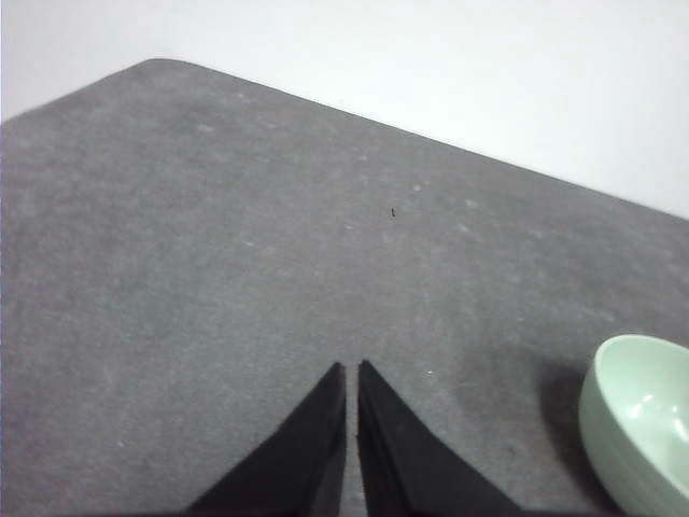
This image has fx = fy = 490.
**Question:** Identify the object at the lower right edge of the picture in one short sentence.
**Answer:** It is a pale green bowl.

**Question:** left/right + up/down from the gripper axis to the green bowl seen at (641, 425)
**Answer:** Right: 7.0 in, then down: 5.2 in.

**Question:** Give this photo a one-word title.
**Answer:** Tabletop

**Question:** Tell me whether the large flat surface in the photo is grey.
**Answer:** Yes, it is grey.

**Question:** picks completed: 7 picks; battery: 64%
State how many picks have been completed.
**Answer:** 7 picks

